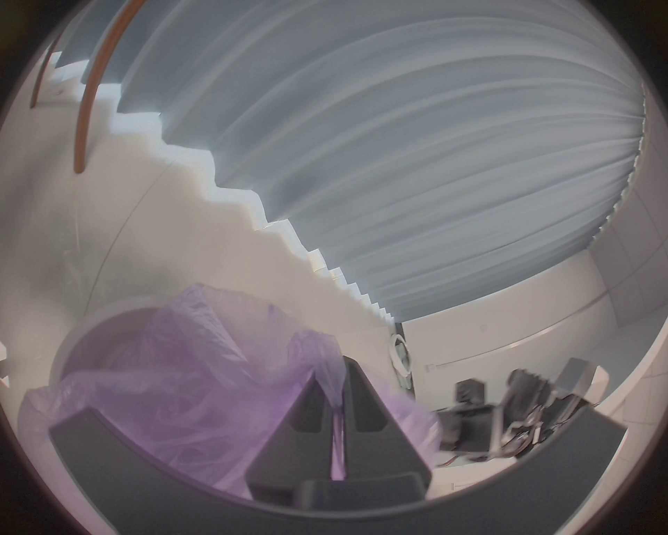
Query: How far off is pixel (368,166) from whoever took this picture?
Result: 17.6 in.
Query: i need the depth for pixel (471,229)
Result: 27.8 in.
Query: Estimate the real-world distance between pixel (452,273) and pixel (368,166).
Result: 35.5 in.
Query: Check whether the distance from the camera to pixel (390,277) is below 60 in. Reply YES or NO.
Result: YES.
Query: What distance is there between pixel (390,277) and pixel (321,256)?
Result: 16.5 in.
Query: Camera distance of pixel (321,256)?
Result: 35.2 in.
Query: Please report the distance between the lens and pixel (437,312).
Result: 67.2 in.
